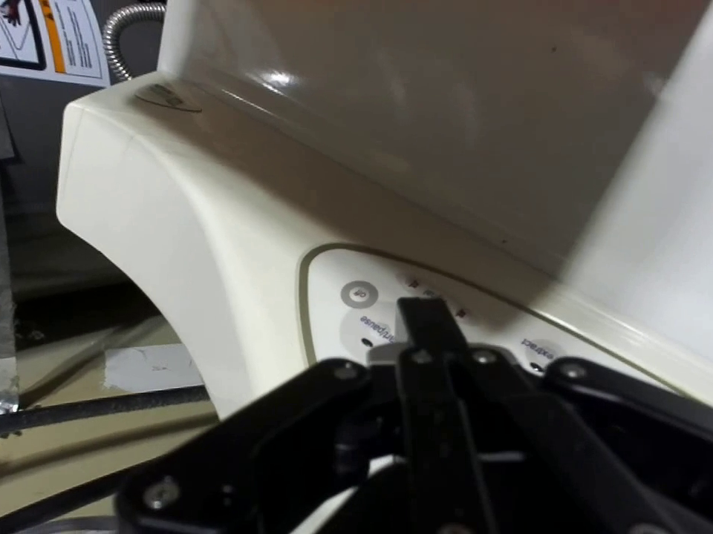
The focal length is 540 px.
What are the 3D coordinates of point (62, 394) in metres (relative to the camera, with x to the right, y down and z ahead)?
(-0.372, 0.162, 0.670)

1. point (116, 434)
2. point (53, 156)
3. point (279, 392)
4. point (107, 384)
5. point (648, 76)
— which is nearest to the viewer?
point (279, 392)

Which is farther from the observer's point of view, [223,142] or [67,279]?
[67,279]

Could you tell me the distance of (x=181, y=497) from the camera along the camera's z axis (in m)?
0.084

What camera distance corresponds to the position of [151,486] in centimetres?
8.6

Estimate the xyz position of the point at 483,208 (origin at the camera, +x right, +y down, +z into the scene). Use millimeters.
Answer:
(70, -32, 308)

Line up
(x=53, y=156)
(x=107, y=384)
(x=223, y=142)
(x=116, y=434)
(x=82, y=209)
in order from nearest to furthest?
(x=223, y=142)
(x=82, y=209)
(x=53, y=156)
(x=116, y=434)
(x=107, y=384)

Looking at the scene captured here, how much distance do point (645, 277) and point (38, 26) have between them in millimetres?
565

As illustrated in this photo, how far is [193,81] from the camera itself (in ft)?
1.423

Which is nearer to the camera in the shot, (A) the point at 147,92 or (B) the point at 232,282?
(B) the point at 232,282

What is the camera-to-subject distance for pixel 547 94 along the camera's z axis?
0.918 ft

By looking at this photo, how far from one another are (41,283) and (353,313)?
555mm

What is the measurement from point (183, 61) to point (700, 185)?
371mm

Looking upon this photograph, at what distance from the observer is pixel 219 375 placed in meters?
0.284

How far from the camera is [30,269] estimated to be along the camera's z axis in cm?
62.7

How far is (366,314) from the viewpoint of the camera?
10.33 inches

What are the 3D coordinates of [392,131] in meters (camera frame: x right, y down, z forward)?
(0.022, -0.083, 0.337)

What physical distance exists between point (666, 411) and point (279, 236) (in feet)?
0.720

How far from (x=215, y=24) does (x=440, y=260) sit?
267 millimetres

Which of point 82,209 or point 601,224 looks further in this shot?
point 82,209

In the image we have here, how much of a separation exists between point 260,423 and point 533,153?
233mm

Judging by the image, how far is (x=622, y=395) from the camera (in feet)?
0.374

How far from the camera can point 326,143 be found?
0.369 metres
